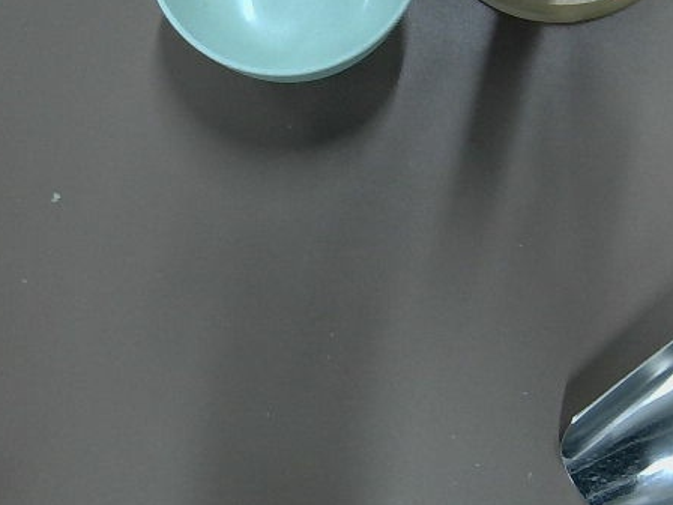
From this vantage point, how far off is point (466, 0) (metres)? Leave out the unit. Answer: 0.384
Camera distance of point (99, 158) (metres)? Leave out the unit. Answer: 0.392
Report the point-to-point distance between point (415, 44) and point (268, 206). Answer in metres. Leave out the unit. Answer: 0.121
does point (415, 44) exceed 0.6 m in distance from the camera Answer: No
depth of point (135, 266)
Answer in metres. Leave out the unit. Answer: 0.385
